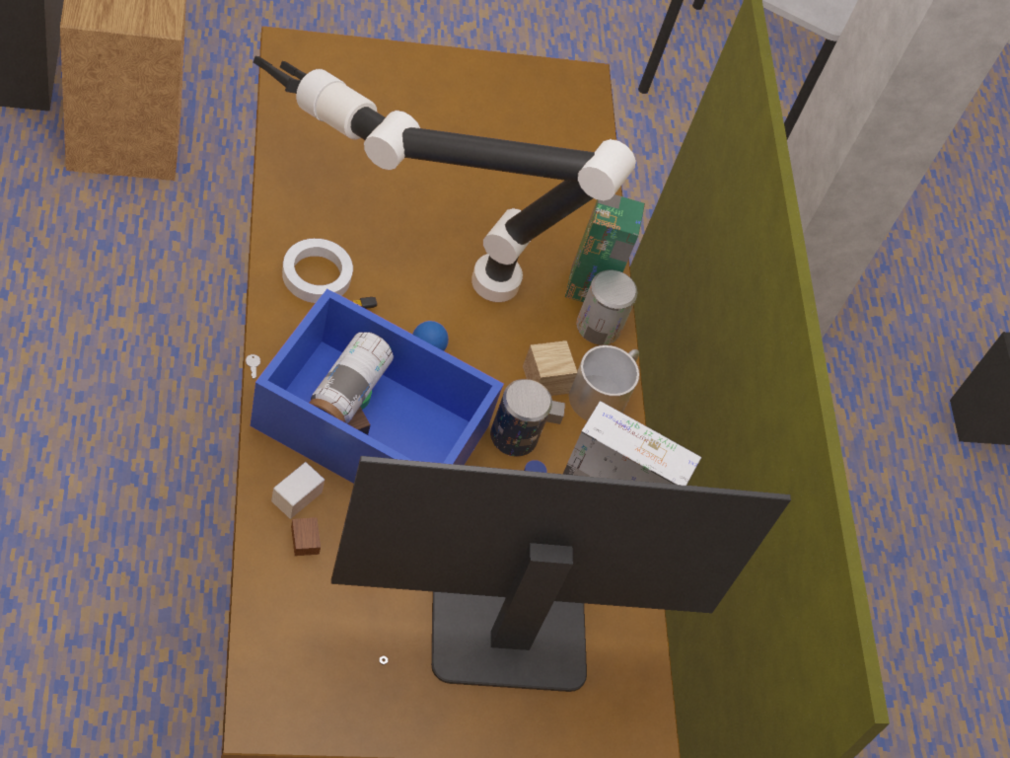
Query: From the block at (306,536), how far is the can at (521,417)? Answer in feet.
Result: 1.2 feet
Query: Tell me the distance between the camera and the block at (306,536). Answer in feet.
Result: 7.6 feet
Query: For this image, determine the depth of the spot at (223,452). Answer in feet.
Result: 11.4 feet
